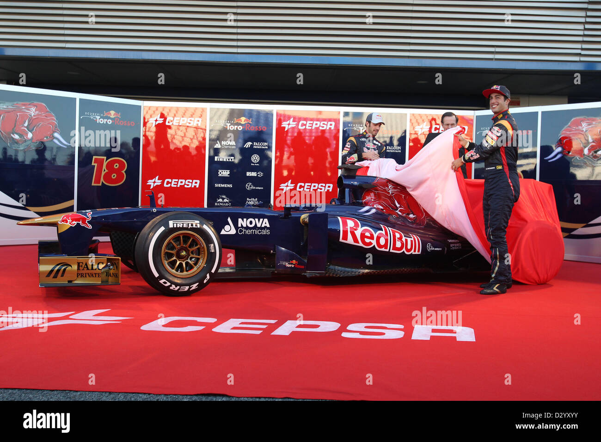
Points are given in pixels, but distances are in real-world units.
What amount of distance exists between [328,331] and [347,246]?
187 centimetres

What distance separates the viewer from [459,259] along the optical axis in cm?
560

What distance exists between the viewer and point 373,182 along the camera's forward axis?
579 centimetres

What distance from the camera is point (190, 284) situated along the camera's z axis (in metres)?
4.30

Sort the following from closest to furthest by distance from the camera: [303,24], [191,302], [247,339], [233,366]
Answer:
[233,366], [247,339], [191,302], [303,24]

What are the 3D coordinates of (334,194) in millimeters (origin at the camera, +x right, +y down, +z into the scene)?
(643, -510, 9664)

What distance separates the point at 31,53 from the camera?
10.8 m

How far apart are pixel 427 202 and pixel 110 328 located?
3688mm

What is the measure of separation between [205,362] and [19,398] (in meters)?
0.85

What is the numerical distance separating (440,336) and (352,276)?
2779mm

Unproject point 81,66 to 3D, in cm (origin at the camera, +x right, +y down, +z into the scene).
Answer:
(-493, -348, 1134)

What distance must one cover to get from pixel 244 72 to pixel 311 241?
7.69m

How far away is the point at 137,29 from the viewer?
10930 mm

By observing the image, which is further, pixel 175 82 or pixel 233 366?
pixel 175 82

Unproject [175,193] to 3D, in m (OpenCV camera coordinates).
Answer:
(-2.38, -0.53, 9.59)

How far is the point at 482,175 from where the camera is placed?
952 centimetres

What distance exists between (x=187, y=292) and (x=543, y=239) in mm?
3725

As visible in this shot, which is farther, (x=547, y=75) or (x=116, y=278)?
(x=547, y=75)

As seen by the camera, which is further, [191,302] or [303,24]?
[303,24]

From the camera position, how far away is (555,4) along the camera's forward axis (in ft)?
35.9

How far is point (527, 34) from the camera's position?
36.2 ft

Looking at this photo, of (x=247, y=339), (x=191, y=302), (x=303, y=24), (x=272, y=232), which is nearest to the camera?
(x=247, y=339)

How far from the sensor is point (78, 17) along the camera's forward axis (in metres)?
10.9
